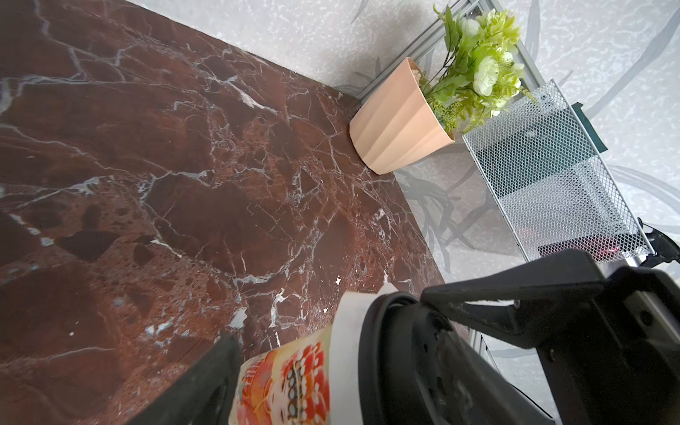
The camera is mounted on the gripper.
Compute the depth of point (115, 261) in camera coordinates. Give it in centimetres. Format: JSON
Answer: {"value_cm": 18.7}
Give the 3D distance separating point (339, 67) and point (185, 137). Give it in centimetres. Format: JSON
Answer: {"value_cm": 47.7}
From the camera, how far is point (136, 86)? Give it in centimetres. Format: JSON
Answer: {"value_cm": 25.2}
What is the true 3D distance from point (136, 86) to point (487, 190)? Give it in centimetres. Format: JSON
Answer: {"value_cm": 74.6}
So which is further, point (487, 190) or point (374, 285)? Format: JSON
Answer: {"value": "point (487, 190)"}
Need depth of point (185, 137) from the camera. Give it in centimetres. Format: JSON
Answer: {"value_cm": 27.0}
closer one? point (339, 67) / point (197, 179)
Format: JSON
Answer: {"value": "point (197, 179)"}
